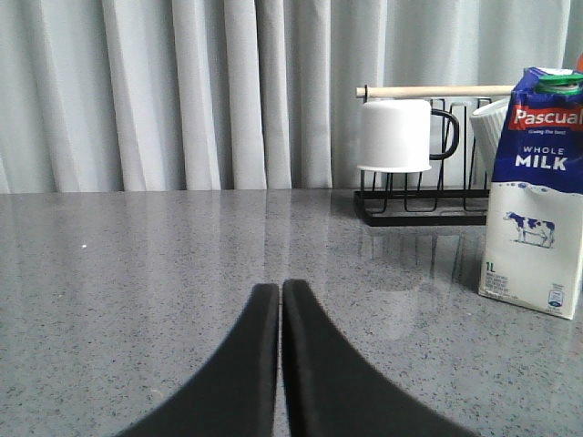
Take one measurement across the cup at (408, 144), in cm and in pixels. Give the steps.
True size ≈ 8.9 cm
Endpoints: (408, 99), (408, 172)
Size in pixels = 172 - 99 = 73 px
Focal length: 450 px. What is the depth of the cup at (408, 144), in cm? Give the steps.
Depth = focal length × true size / size in pixels = 450 × 8.9 / 73 = 54.9 cm
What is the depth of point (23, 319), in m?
0.385
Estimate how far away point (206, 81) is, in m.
0.739
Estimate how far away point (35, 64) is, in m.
0.720
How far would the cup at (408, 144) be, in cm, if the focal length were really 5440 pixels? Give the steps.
Depth = focal length × true size / size in pixels = 5440 × 8.9 / 73 = 663.2 cm
